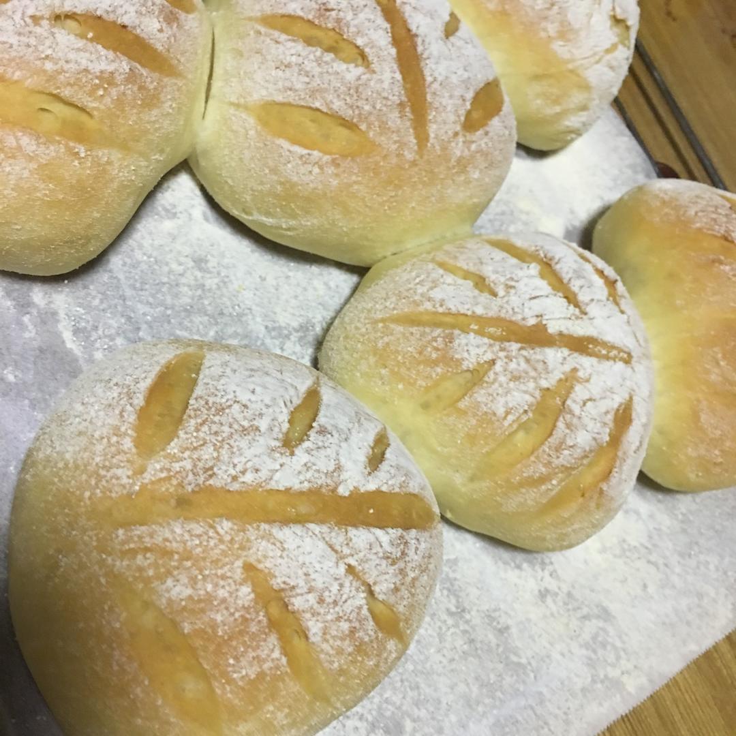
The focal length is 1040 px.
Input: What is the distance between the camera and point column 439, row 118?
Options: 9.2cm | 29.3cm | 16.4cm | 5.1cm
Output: 29.3cm
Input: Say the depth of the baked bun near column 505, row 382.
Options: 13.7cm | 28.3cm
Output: 28.3cm
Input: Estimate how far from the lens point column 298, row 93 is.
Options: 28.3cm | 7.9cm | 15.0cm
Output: 28.3cm
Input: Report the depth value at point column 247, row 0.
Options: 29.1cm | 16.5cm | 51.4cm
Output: 29.1cm
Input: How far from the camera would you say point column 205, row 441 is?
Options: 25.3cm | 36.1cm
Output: 25.3cm
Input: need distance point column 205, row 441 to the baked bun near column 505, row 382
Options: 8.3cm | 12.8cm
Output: 8.3cm
